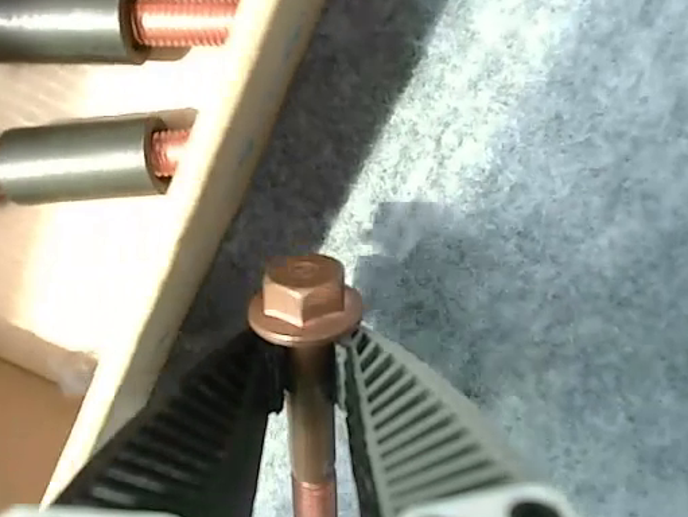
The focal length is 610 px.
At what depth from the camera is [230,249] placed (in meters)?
0.15

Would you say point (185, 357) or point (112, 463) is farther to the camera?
point (185, 357)

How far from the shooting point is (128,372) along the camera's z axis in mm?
110

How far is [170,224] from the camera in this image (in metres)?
0.10

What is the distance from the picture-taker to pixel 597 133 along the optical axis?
5.30 inches

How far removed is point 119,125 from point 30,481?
0.08 m

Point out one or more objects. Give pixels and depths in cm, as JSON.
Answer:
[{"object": "loose bolt", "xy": [306, 304], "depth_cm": 10.5}]

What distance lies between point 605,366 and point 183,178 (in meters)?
0.11

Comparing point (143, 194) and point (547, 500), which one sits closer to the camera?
point (547, 500)

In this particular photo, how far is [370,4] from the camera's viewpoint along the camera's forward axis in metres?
0.13

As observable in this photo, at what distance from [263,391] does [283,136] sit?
6.1 centimetres

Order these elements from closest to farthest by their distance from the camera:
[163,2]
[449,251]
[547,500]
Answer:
[547,500], [163,2], [449,251]

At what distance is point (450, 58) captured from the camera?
13.2 cm

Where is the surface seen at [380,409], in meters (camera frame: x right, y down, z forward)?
(0.006, 0.024, 0.098)

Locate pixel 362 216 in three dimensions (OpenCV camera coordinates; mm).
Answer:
(5, -10, 146)

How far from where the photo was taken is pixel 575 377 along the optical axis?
154 mm

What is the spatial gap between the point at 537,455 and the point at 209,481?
106 millimetres

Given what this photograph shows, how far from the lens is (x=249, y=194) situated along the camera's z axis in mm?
147
